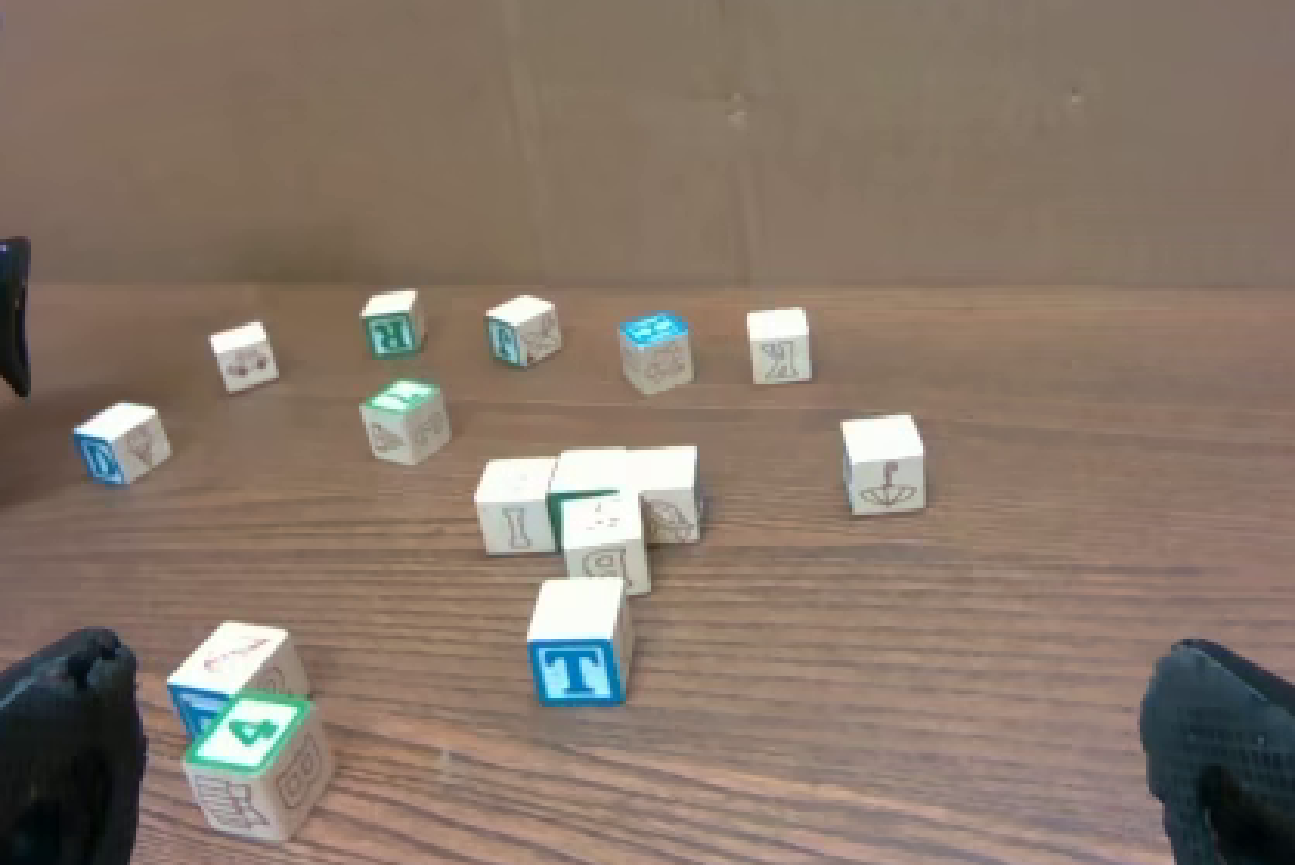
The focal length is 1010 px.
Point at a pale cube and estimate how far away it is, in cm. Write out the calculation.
Pixel: (122, 435)
Edges: (83, 463), (158, 426)
Span in the image = sqrt((158 - 83)^2 + (463 - 426)^2) = 84 px
Real span ≈ 4.1 cm
Depth = focal length * real span / span in the image = 1010 * 4.1 / 84 = 49.3 cm
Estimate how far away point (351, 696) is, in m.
0.36
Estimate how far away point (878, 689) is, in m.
0.33
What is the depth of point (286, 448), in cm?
53.2
